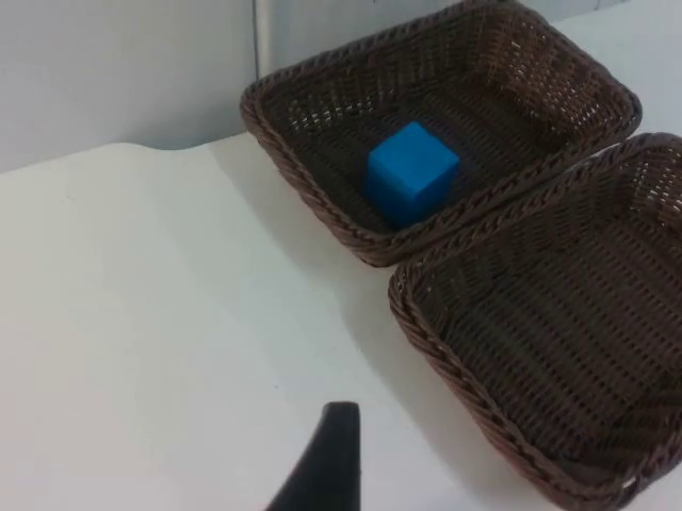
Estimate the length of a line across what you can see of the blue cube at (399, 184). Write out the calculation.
Physical span ≈ 7.0 cm
Endpoints: (377, 209), (440, 142)
Span in the image = √((440 - 377)² + (209 - 142)²) = 92 px
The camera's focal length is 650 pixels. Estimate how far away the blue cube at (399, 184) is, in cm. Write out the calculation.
Distance = focal length · physical span / span in the image = 650 · 7.0 / 92 = 49.5 cm
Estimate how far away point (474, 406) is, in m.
0.388
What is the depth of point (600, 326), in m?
0.480
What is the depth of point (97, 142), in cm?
55.5
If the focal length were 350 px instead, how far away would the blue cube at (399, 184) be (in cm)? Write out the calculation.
Distance = focal length · physical span / span in the image = 350 · 7.0 / 92 = 26.6 cm
